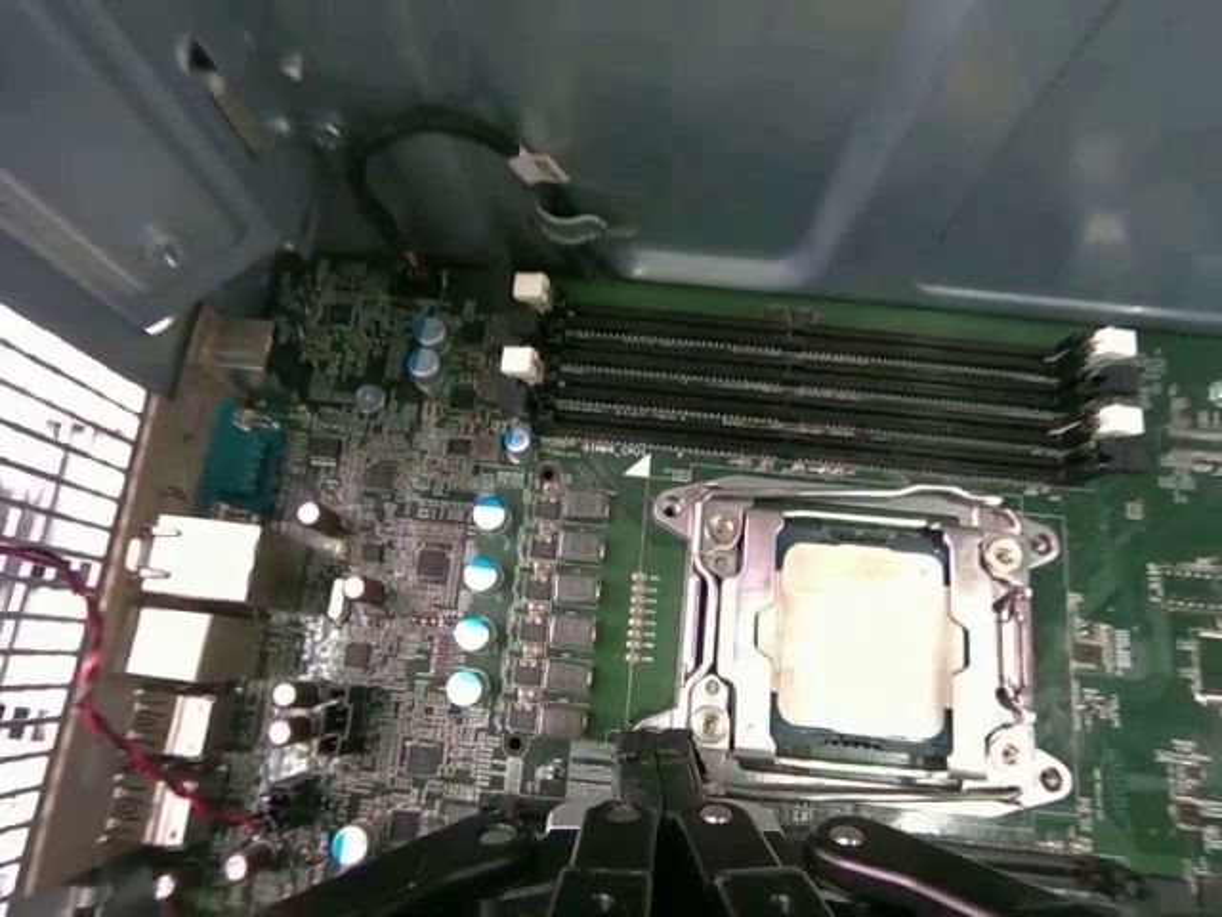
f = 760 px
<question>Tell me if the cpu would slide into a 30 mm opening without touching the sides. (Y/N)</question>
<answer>N</answer>
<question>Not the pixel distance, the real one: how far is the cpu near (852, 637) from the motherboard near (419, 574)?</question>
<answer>About 106 mm, straight-line.</answer>
